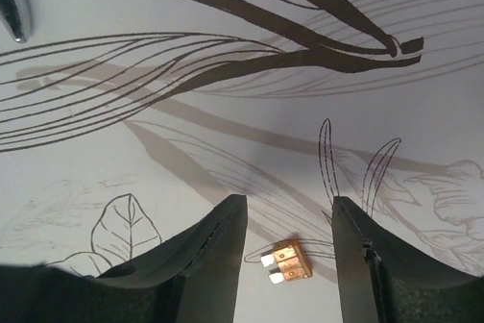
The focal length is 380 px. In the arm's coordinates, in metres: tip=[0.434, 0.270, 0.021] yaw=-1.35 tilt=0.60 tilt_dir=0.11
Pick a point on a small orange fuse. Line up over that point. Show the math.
Small orange fuse: pixel (286, 255)
Where the gripper would land: (279, 194)
Error right in the image ≈ 0.003 m
Error up in the image ≈ -0.028 m
Image right, in the arm's axes = (cos(yaw), sin(yaw)) = (cos(-1.35), sin(-1.35)) = (0.219, -0.976)
Image up, in the arm's axes = (-sin(yaw), cos(yaw)) = (0.976, 0.219)
Move = error right × image right + error up × image up = 0.003 × (0.219, -0.976) + (-0.028) × (0.976, 0.219) = (-0.027, -0.009) m
Target = tip + move = (0.434, 0.270) + (-0.027, -0.009) = (0.407, 0.261) m
Length of the move = √((-0.027)² + (-0.009)²) = 0.028 m
Lined up already (within 0.02 m)? 0.028 ≥ 0.02, so no
